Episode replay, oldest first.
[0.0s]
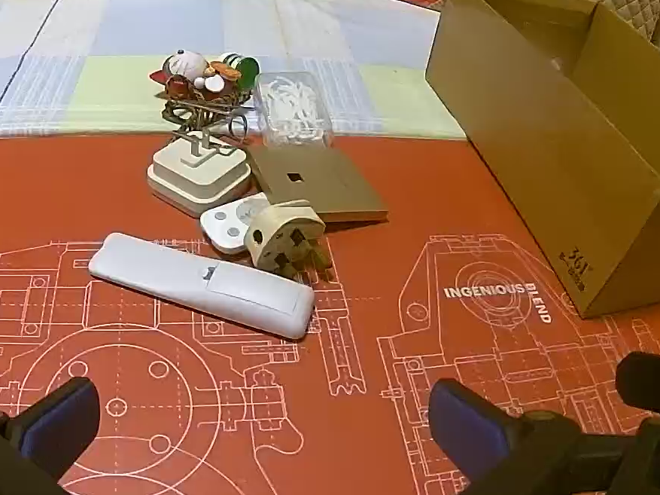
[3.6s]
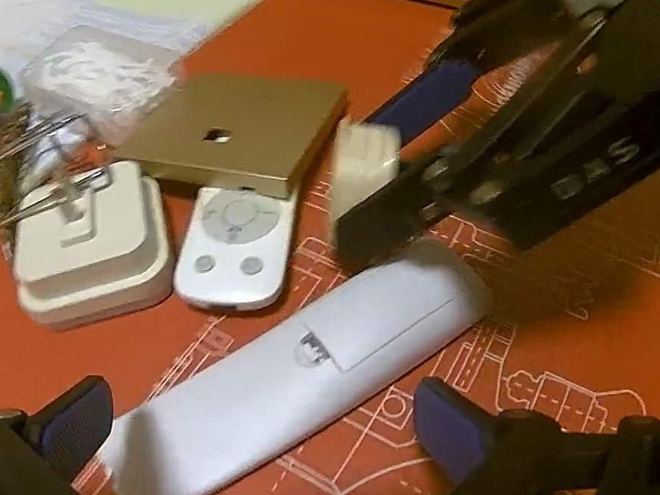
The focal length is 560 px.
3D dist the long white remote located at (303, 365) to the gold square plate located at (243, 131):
117 mm
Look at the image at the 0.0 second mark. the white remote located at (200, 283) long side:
147 mm
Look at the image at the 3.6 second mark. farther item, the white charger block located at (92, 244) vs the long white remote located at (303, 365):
the white charger block
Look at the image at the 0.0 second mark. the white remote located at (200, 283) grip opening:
35 mm
